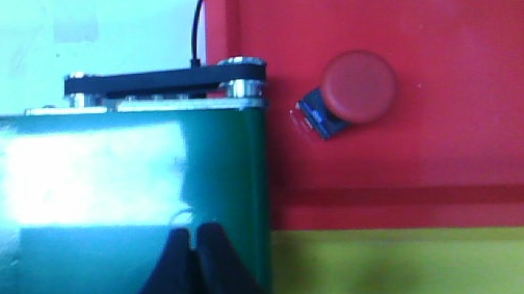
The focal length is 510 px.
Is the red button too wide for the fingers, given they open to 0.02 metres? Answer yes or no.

Yes.

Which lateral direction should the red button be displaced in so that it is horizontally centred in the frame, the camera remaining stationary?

left

